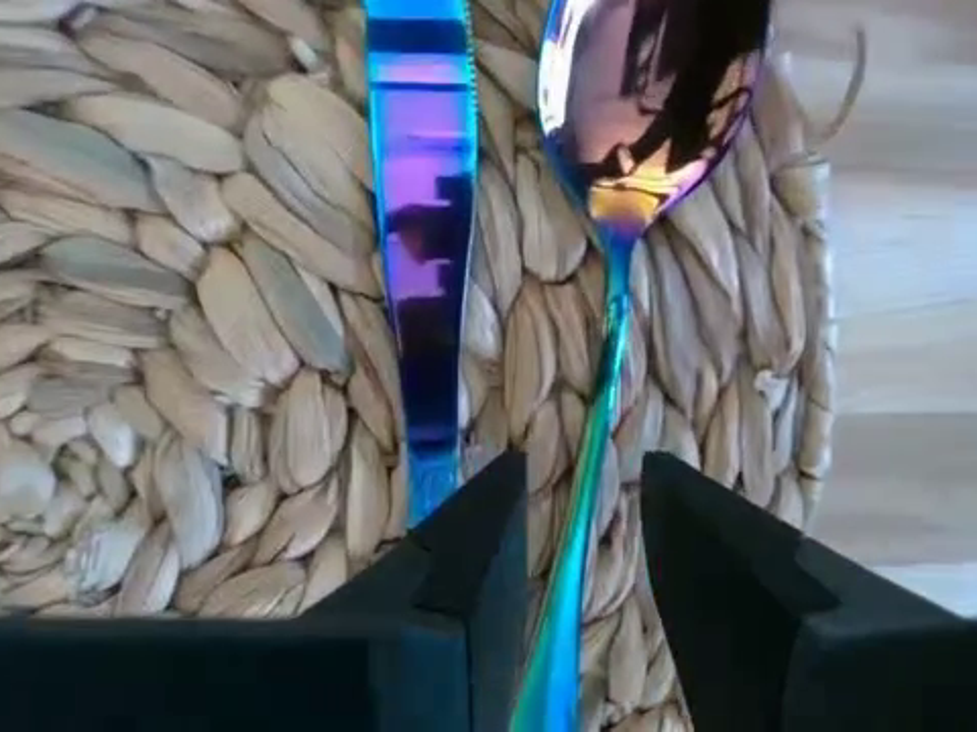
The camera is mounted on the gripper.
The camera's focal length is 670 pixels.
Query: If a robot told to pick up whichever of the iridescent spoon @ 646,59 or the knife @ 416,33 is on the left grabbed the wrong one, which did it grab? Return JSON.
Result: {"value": "the iridescent spoon"}
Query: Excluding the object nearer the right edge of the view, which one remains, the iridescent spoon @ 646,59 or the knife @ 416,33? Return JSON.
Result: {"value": "the knife"}
